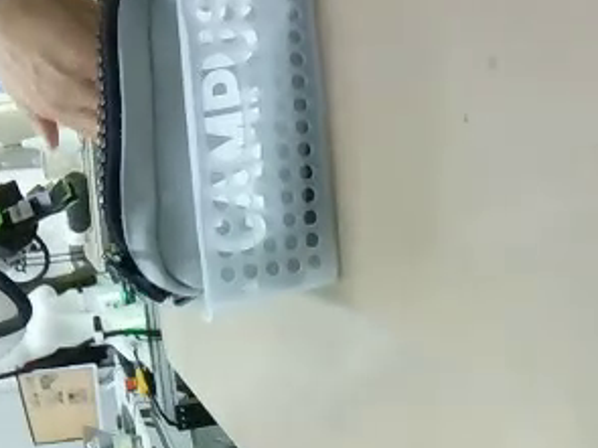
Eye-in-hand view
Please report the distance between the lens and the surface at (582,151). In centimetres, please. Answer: 19.8cm, roughly.
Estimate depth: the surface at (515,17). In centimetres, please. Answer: Looks like 21.9cm.
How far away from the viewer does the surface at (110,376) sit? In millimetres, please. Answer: The depth is 2947mm.
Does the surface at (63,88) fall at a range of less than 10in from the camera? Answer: No.
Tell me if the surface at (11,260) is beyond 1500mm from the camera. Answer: No.
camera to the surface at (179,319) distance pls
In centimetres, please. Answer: I'd say 92.0cm.
